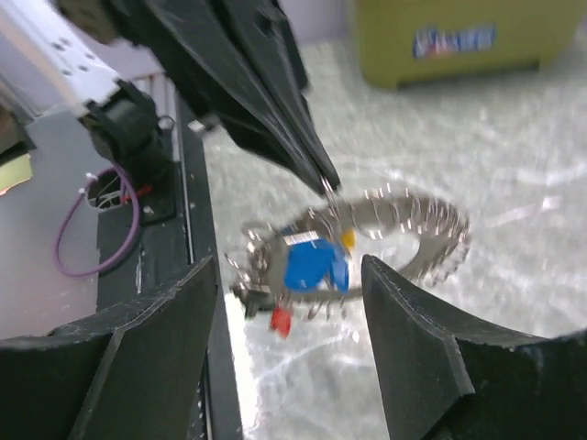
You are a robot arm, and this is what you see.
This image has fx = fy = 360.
Query: Along the viewing direction, how far away is the surface at x=258, y=334 (cm)? Digits only.
Result: 39.7
Query: What distance separates the surface at x=230, y=391 from the camera (cm)? Digits only.
Result: 36.7
Query: please estimate depth for the surface at x=129, y=379
Give it in cm. Digits only.
Result: 7.5
Query: How far away does the surface at x=359, y=119 sit from the point where this was shot (cm)? Digits only.
Result: 57.9
Query: The surface at x=399, y=67 is less than 20 centimetres from camera, true? Write 1 for yes and 0 for no.
Result: 0
Query: Is the surface at x=97, y=346 more in the foreground than the surface at x=513, y=276? Write 1 for yes and 0 for no.
Result: 1
